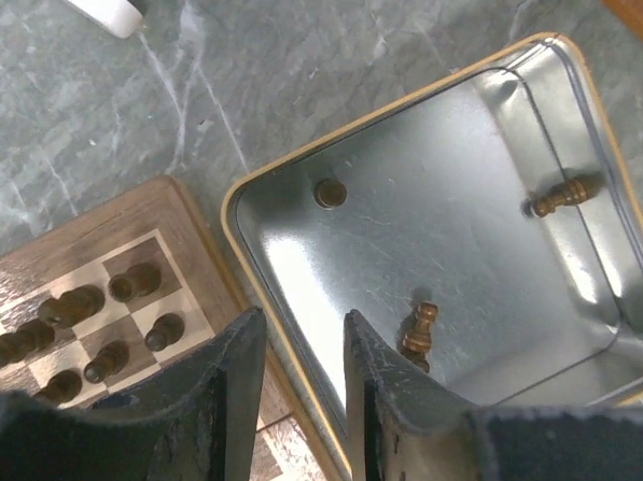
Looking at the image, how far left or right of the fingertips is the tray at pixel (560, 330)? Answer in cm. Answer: right by 14.9
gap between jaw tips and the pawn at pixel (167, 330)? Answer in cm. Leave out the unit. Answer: 10.6
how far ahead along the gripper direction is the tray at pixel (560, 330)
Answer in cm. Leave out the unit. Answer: 6.5
